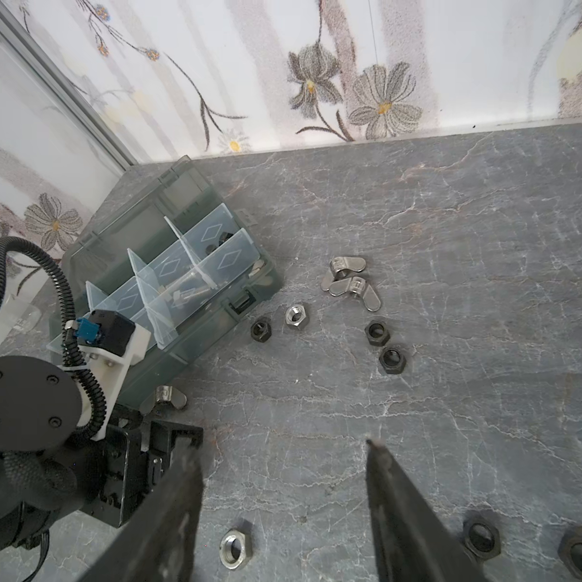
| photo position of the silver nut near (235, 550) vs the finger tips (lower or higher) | lower |
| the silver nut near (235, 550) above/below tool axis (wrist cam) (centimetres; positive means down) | 23 |
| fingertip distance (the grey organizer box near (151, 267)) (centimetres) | 39 |
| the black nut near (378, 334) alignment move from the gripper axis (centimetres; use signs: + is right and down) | [10, 10] |
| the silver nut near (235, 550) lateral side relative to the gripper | left |
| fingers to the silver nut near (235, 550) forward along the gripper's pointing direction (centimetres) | 9 |
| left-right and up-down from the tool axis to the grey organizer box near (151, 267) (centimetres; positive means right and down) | [-17, 10] |
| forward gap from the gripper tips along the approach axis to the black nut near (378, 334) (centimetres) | 20 |
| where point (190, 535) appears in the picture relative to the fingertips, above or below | below |
